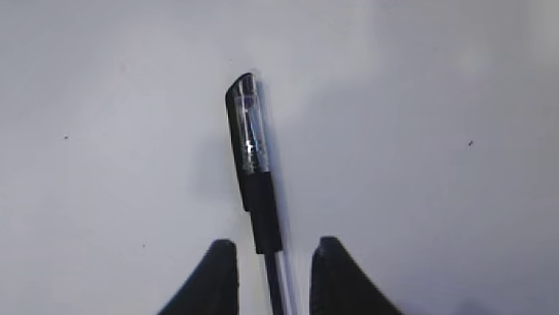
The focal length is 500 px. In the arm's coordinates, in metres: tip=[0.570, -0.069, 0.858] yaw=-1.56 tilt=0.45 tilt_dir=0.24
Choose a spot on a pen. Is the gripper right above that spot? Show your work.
Pen: at (258, 198)
Where the gripper would land: (287, 215)
Error right in the image ≈ -0.010 m
Error up in the image ≈ 0.007 m
Image right, in the arm's axes = (cos(yaw), sin(yaw)) = (cos(-1.56), sin(-1.56)) = (0.011, -1.000)
Image up, in the arm's axes = (-sin(yaw), cos(yaw)) = (1.000, 0.011)
Move = error right · image right + error up · image up = -0.010 · (0.011, -1.000) + 0.007 · (1.000, 0.011) = (0.007, 0.010) m
Target = tip + move = (0.570, -0.069) + (0.007, 0.010) = (0.577, -0.059) m
Length of the move = √(0.007² + 0.010²) = 0.012 m
Lined up (within 0.02 m)? 0.012 < 0.02, so yes
